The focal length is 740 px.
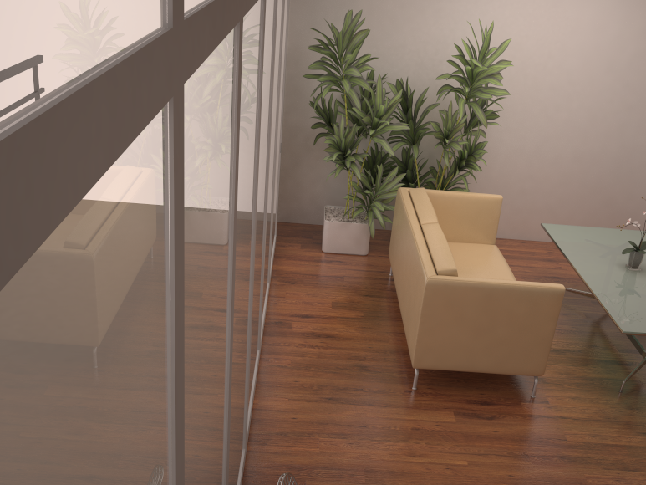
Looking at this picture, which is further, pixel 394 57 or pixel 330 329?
pixel 394 57

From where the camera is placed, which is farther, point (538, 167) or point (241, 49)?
point (538, 167)

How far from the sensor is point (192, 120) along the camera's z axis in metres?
1.37

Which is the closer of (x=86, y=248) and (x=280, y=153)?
(x=86, y=248)

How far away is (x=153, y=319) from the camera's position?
1.11 m

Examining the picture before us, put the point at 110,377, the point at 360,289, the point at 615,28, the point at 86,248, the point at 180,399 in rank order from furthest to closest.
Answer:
the point at 615,28
the point at 360,289
the point at 180,399
the point at 110,377
the point at 86,248

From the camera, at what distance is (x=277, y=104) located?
5.23m

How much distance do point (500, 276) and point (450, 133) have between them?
135cm

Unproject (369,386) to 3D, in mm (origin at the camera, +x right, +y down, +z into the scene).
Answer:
(303, 935, 4739)

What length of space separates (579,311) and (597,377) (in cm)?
103

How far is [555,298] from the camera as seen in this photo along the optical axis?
4.50 m

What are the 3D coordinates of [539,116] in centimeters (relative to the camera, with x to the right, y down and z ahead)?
(202, -117, 696)

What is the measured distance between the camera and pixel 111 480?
898 mm

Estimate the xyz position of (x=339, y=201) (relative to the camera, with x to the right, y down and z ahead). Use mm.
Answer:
(164, -395, 7272)

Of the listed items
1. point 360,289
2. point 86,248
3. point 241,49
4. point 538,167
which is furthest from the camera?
point 538,167

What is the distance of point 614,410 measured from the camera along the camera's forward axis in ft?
15.4

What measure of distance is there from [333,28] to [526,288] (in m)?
2.89

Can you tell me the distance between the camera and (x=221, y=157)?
1.88m

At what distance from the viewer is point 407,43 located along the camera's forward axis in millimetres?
6705

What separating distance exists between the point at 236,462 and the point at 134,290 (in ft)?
8.22

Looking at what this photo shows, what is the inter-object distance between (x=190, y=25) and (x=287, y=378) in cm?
372

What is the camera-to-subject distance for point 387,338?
5.35 meters

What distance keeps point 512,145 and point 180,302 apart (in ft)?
20.3
